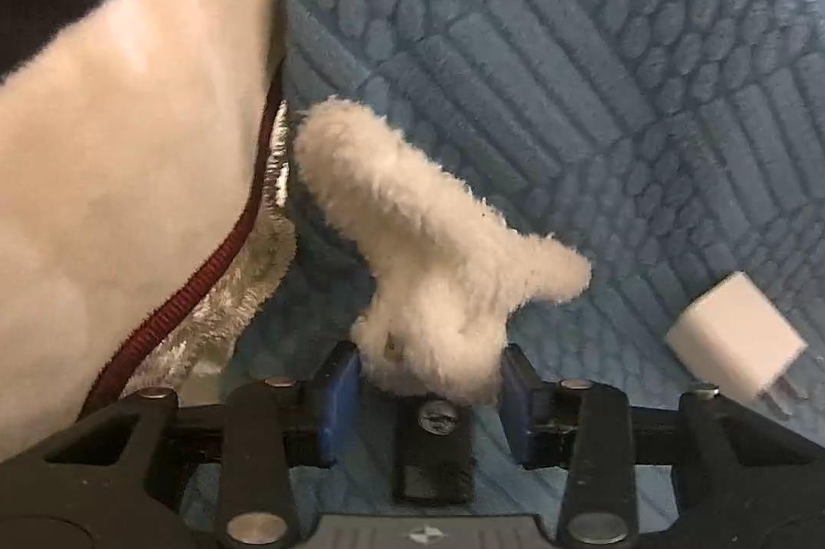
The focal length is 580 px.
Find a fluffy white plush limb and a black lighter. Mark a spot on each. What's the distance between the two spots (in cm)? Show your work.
Fluffy white plush limb: at (431, 271), depth: about 14.5 cm
Black lighter: at (435, 452), depth: about 16.9 cm
Difference in the image plane: about 5.9 cm
Depth difference = 16.9 - 14.5 = 2.4 cm
Total distance = sqrt(difference in the image plane^2 + depth difference^2) = sqrt(5.9^2 + 2.4^2) = 6.4 cm
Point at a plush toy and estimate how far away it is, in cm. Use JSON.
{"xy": [45, 201], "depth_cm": 8.0}
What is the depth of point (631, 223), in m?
0.200
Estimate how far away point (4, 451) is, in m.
0.072
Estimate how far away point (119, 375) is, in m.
0.109
